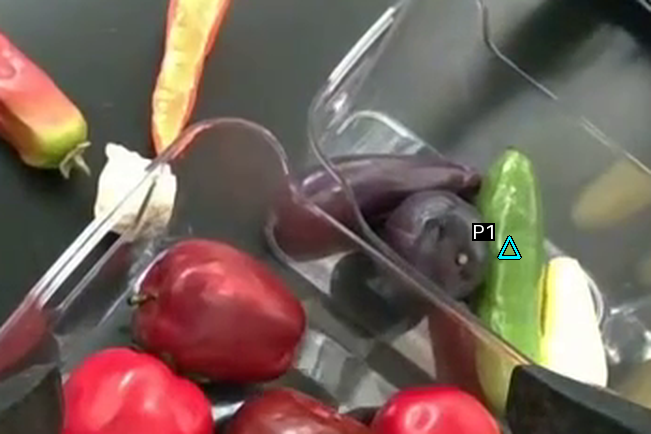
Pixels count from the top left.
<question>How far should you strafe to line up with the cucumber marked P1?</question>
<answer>right by 15.2 centimetres</answer>
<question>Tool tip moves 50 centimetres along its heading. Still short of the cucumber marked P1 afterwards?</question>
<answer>no</answer>
